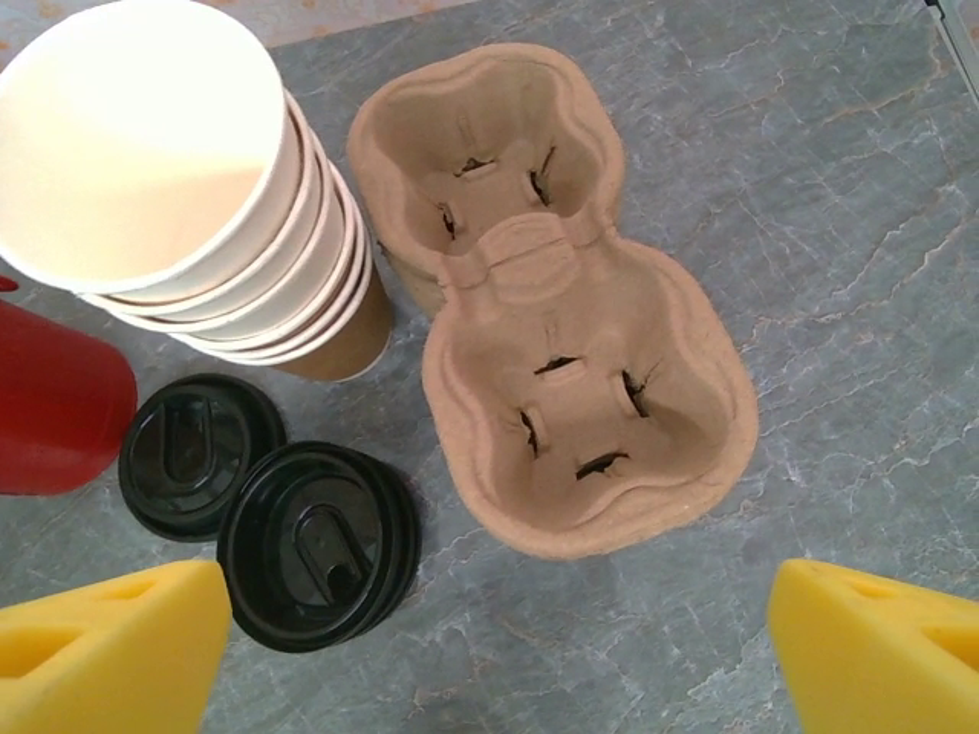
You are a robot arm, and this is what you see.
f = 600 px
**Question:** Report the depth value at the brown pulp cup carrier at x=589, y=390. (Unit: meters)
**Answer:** 0.246 m

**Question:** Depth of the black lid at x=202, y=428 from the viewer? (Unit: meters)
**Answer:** 0.308 m

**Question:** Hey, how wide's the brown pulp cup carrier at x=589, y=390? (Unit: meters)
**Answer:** 0.093 m

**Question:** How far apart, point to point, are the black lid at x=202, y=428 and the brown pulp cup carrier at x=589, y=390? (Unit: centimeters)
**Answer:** 20.1 cm

